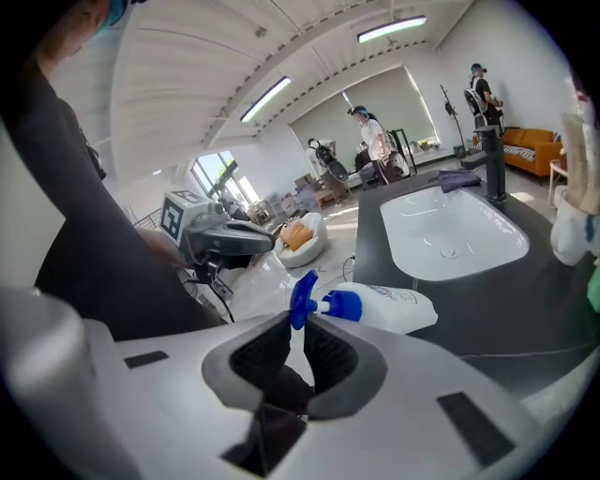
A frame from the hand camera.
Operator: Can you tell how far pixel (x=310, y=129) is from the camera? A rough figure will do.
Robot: It's roughly 328 centimeters from the lens.
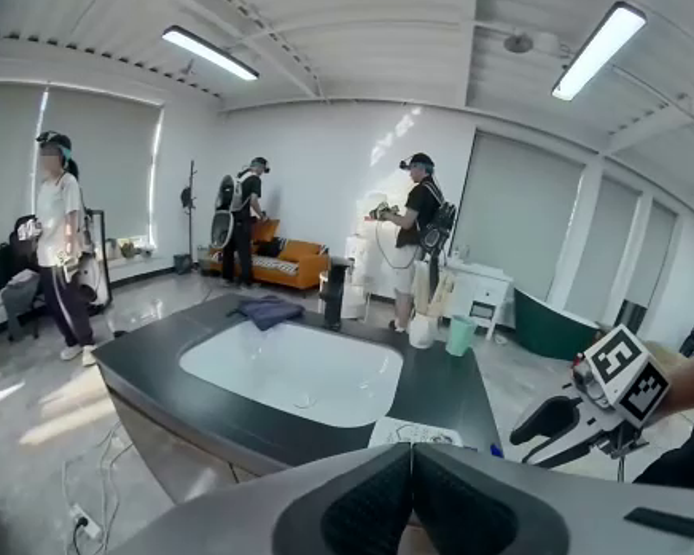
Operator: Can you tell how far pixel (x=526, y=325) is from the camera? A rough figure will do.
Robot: It's roughly 231 centimeters from the lens.
